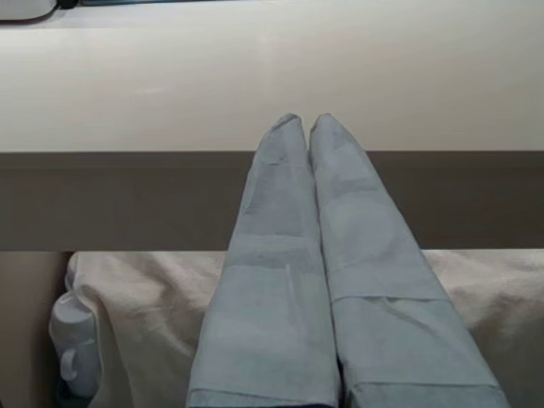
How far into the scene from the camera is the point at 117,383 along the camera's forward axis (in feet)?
2.486

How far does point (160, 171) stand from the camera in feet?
1.423

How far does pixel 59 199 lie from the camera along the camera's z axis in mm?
452

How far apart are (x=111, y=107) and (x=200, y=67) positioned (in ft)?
0.302

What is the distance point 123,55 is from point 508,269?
512 millimetres

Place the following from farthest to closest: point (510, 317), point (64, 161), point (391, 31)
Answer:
point (510, 317)
point (391, 31)
point (64, 161)

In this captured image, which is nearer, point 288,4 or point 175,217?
point 175,217

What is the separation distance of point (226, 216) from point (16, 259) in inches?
12.09

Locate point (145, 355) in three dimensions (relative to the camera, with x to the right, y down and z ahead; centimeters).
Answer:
(-15.4, 18.3, 74.6)

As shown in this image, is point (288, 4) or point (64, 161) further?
point (288, 4)

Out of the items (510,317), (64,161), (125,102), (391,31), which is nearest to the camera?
(64,161)

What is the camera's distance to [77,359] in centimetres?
73.5

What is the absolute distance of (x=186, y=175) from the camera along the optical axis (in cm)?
43.7

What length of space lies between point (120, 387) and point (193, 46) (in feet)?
1.439

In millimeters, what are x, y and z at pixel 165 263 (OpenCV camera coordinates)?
(-133, 73, 757)

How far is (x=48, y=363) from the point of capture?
766mm

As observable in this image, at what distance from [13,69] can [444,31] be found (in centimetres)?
39.8

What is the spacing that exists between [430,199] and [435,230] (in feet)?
0.114

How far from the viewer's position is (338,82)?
0.502 meters

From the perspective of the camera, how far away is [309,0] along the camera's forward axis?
2.114 feet

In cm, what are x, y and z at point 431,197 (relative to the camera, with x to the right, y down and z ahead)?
(11.5, -0.5, 45.2)

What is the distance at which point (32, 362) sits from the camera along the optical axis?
2.351ft
